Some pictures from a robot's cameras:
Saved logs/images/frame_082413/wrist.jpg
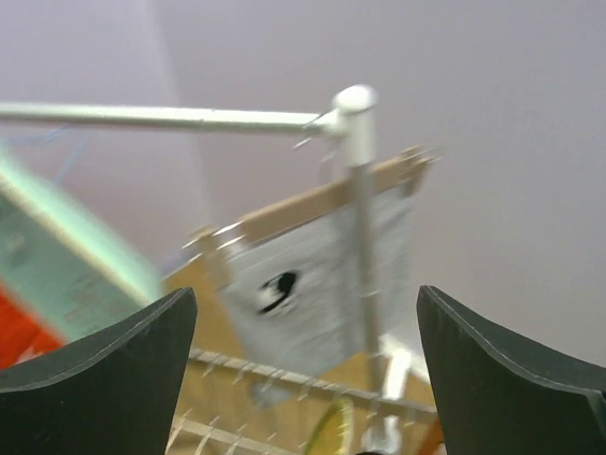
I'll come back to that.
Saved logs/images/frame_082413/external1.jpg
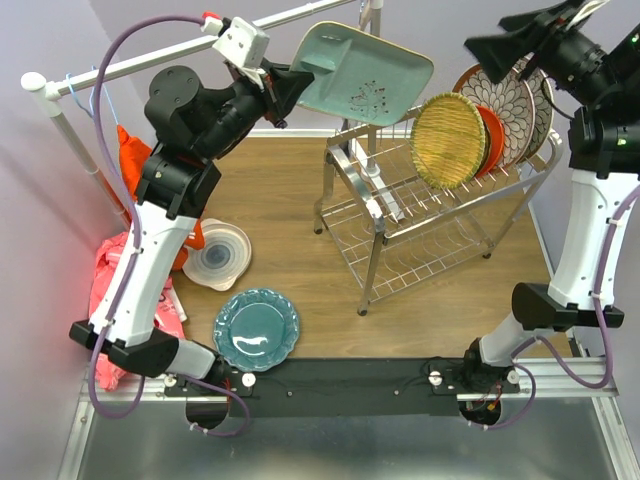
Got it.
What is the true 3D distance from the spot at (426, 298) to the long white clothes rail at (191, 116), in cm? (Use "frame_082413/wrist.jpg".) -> 32.6 cm
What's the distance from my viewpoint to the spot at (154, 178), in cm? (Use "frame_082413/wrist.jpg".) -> 99.0 cm
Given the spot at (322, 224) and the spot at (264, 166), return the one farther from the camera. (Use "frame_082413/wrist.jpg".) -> the spot at (264, 166)
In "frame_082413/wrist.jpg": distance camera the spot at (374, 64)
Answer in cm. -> 57.5 cm
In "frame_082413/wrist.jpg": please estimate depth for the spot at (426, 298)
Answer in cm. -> 13.2 cm
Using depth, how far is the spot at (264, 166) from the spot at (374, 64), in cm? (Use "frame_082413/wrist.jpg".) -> 35.8 cm
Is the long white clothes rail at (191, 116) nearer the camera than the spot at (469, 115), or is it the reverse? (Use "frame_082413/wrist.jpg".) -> the long white clothes rail at (191, 116)
